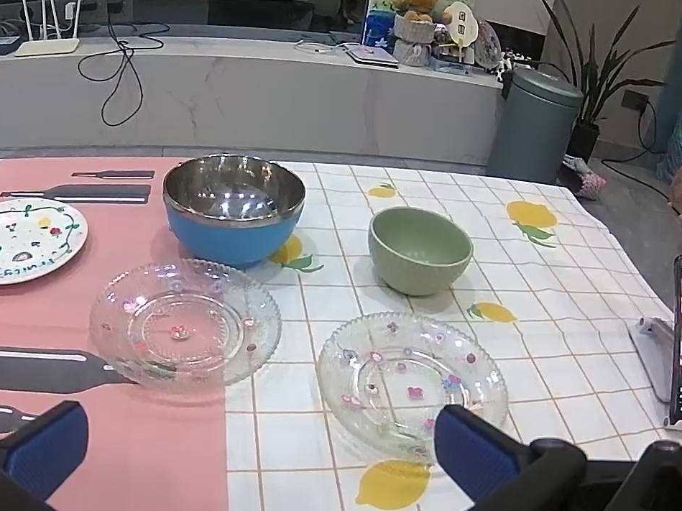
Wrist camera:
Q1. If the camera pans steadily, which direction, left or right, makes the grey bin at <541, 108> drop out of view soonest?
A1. left

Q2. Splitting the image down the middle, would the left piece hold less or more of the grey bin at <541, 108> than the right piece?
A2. less

